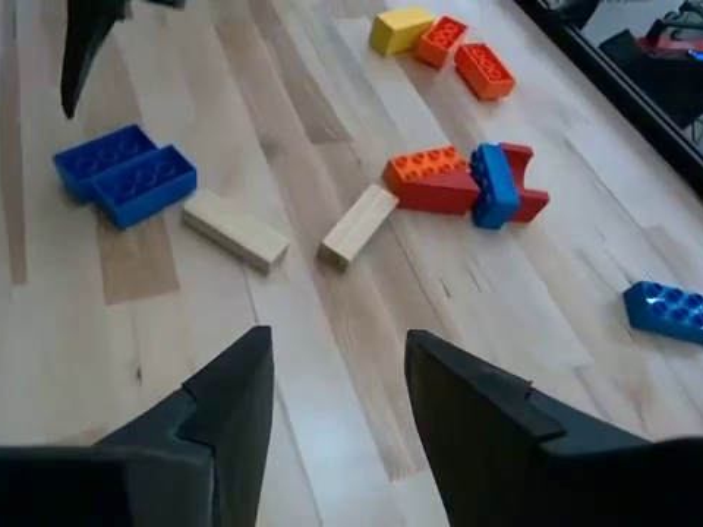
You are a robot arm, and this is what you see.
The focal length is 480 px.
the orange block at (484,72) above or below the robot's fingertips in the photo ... above
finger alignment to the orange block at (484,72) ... right by 17.1 cm, up by 6.8 cm
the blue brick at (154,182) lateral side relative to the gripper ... left
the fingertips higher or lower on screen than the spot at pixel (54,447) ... higher
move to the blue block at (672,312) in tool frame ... right by 25.9 cm, down by 9.7 cm, forward by 21.1 cm
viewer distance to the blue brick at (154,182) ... 32.9 cm
